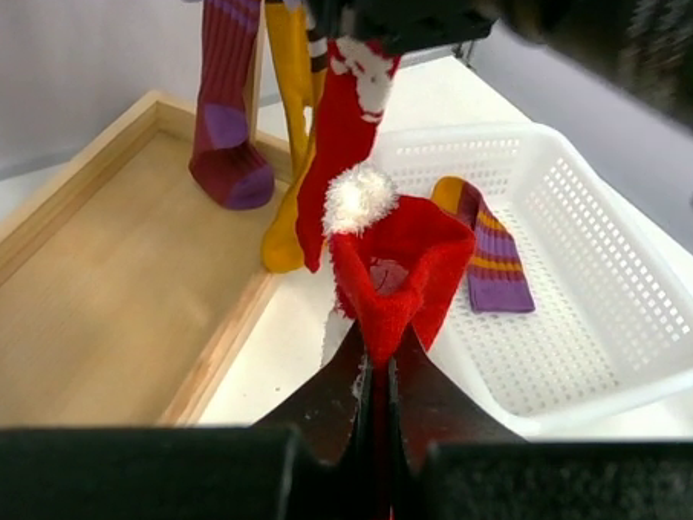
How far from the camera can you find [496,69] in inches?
39.11

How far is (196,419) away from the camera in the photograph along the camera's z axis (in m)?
0.51

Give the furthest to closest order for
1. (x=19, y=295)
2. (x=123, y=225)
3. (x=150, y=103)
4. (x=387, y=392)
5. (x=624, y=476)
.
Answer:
(x=150, y=103)
(x=123, y=225)
(x=19, y=295)
(x=387, y=392)
(x=624, y=476)

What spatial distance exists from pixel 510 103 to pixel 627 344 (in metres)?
0.52

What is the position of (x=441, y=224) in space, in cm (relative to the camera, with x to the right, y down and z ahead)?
(2.3, -0.9, 14.5)

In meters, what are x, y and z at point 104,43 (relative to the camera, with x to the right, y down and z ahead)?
(-0.255, -0.230, 0.644)

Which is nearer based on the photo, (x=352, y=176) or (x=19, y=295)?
(x=352, y=176)

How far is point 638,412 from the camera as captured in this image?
59.3 cm

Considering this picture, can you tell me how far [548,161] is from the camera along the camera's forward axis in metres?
0.70

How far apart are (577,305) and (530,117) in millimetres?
425

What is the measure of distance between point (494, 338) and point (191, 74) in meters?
0.48

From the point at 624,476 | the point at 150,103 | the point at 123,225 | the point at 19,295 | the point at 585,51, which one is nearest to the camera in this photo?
the point at 624,476

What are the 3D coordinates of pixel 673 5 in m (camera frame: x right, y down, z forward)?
(0.064, -0.050, 0.112)

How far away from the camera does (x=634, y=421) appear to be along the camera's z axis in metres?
0.59

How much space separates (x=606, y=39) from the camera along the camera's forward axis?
127 millimetres

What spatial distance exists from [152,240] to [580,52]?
54.8 cm

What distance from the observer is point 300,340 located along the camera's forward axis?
58.5 cm

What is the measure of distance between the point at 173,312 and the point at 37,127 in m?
0.28

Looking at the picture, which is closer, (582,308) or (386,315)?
(386,315)

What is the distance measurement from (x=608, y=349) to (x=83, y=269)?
21.38 inches

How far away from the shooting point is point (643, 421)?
588mm

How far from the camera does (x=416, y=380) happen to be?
10.0cm
